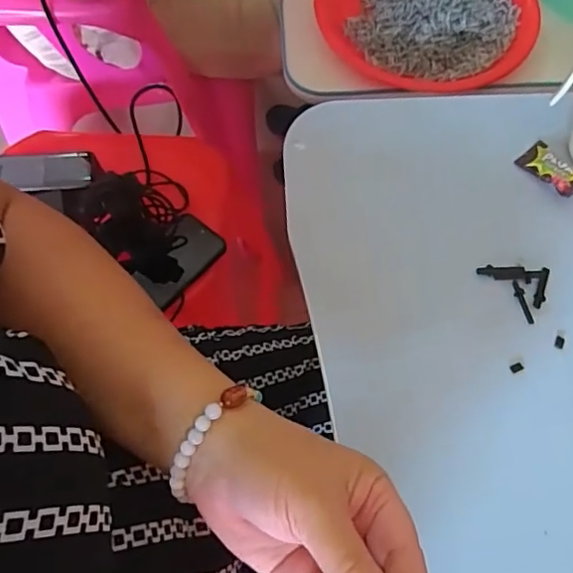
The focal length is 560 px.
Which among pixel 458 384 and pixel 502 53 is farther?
pixel 502 53

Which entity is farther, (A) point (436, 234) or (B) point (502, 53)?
(B) point (502, 53)

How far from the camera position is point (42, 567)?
219 mm

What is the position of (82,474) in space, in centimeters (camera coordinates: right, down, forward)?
(-8.5, 8.1, 24.4)

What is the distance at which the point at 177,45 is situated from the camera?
2.749 ft

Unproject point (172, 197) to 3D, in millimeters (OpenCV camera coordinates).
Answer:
(-146, -117, 766)

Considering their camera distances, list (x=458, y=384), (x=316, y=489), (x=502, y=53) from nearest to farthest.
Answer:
1. (x=316, y=489)
2. (x=458, y=384)
3. (x=502, y=53)

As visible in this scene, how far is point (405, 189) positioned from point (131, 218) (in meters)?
0.335

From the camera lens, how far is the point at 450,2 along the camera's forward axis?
1.867ft

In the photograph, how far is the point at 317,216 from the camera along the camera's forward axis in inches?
17.57

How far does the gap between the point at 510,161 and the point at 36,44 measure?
0.731m

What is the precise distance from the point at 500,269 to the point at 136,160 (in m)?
0.576

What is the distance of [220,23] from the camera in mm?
852

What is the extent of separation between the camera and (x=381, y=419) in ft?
1.304

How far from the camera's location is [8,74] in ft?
3.218

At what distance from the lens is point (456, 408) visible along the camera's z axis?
390 mm

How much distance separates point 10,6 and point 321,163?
1.603ft

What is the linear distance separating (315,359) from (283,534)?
0.999 feet

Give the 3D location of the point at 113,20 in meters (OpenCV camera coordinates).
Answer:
(-0.203, -0.320, 0.709)

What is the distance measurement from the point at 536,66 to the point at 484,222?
0.232 m

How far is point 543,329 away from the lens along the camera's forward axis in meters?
0.394

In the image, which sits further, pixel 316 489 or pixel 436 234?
pixel 436 234

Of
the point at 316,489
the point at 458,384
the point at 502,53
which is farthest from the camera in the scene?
the point at 502,53
